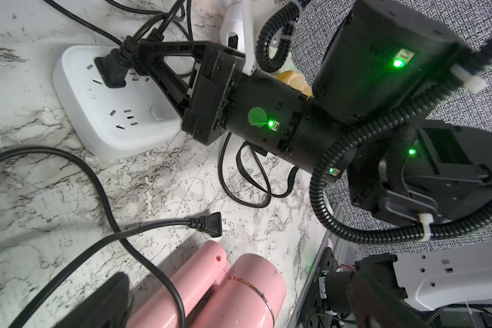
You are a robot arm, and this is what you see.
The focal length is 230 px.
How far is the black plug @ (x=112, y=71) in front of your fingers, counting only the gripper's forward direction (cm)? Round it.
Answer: 15 cm along the approach axis.
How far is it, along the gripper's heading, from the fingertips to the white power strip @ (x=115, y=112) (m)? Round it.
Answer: 0.13 m or so.
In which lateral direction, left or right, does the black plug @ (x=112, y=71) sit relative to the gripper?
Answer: Left, judging by the image.
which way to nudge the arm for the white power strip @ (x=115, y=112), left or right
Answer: The white power strip @ (x=115, y=112)? left.
